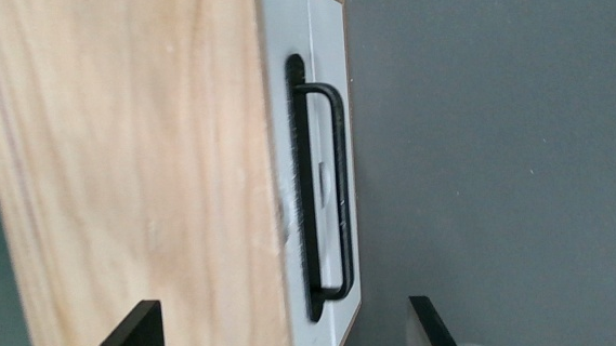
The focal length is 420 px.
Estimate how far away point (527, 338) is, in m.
0.438
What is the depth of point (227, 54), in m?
0.250
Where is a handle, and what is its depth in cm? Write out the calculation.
Pixel: (320, 294)
Edge pixels: (314, 82), (334, 300)
Span in the image = sqrt((334 - 314)^2 + (300 - 82)^2) = 219 px
Actual span: about 16.9 cm
Depth = focal length * actual span / span in the image = 420 * 16.9 / 219 = 32.4 cm
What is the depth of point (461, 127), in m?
0.415
